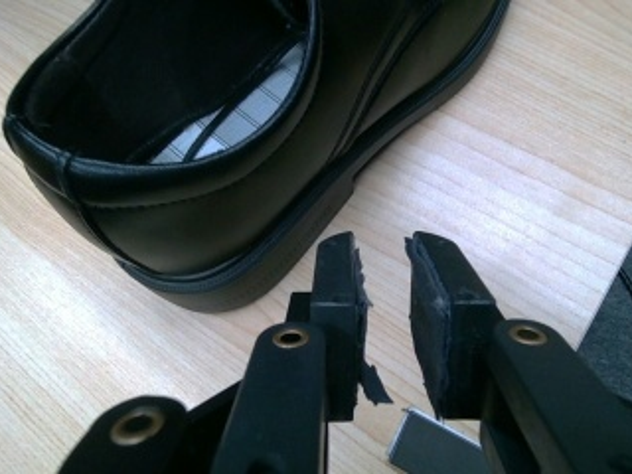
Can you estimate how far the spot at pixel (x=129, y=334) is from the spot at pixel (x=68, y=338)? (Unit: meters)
0.029 meters.
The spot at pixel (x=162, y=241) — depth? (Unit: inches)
5.3 inches.
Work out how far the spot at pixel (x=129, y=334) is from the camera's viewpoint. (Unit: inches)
7.7 inches.
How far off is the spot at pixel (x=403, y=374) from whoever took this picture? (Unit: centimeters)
16.9 centimeters.
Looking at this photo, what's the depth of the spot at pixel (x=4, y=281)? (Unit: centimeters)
21.6 centimeters.
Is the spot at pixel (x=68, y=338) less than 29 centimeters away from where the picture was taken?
Yes.
